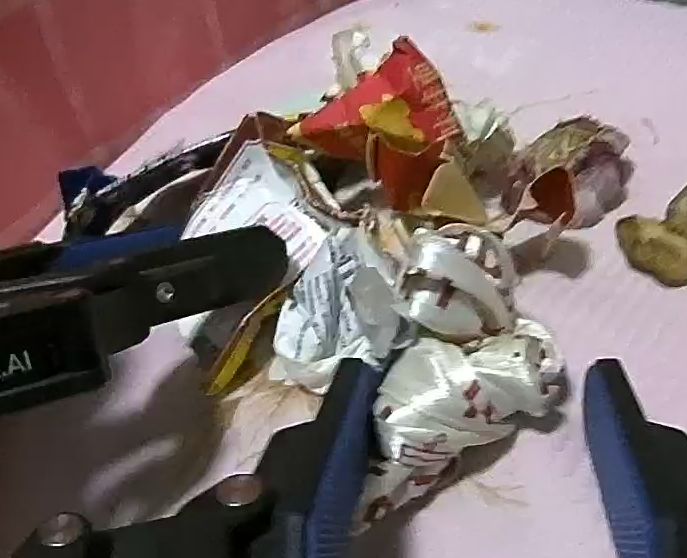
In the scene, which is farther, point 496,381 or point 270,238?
point 270,238

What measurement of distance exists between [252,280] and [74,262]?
0.229 ft

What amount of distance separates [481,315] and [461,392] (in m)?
0.017

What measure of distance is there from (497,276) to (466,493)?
0.143ft

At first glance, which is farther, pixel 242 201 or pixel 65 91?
pixel 65 91

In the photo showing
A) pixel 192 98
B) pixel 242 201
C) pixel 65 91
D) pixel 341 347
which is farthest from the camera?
pixel 192 98

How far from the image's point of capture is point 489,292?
0.380 feet

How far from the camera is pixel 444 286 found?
0.116 meters

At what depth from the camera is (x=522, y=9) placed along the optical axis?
277 millimetres

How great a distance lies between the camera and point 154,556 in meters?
0.079

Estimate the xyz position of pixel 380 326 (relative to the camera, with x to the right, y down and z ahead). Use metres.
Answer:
(0.007, 0.010, 0.126)

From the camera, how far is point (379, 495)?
0.110m

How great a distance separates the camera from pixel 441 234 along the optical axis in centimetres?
12.3

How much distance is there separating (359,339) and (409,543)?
0.045m

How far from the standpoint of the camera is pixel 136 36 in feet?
1.066

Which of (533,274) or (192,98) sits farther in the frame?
(192,98)

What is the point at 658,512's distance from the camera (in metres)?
0.072

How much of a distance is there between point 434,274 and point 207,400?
7.4 centimetres

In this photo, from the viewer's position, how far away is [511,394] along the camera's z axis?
4.35 inches

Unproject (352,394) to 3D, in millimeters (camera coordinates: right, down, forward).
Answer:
(1, 20, 108)

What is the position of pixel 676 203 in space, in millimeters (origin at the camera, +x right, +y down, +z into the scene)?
(87, -19, 143)

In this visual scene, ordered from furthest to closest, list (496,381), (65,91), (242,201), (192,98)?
(192,98) → (65,91) → (242,201) → (496,381)

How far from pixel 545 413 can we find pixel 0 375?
0.102m
